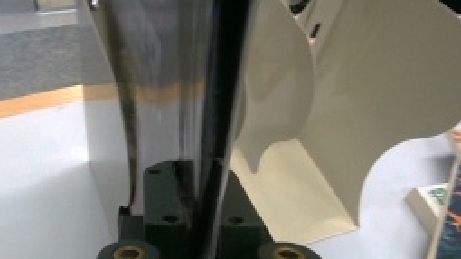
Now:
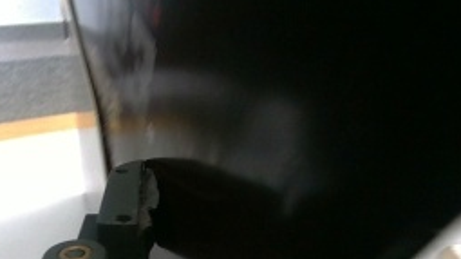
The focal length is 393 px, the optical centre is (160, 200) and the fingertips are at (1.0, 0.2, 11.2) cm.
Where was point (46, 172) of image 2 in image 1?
[49, 145]
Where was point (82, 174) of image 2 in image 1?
[85, 145]
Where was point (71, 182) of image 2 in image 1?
[73, 152]
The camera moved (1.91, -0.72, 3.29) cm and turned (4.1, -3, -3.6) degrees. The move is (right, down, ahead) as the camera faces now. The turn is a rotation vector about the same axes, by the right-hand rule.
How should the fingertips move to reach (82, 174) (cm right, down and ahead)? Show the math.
Same point in image 1: (85, 145)
Lens distortion: small
Without the rotation = (85, 145) rotated by (-4.1, 3, 3.6) degrees = (109, 170)
Disparity in x = 109 - 82 = 27 px
Pixels from centre = 109 - 160 = -51 px
Depth = (focal length * move right - pixels from centre * move ahead) / disparity = (393 * 1.91 - (-51) * 3.29) / 27 = (750.63 - (-167.79)) / 27 = 918.42 / 27 = 34.0 cm
Right of the camera = (x - centre x) * depth / focal length = (82 - 160) * 34.0 / 393 = -6.7 cm
Down from the camera = (y - centre y) * depth / focal length = (174 - 200) * 34.0 / 393 = -2.2 cm
Offset = (right, down, depth) - fingertips = (-6.7, -2.2, 34.0) - (1.0, 0.2, 11.2) = (-7.7, -2.4, 22.8) cm
Between the fingers? no
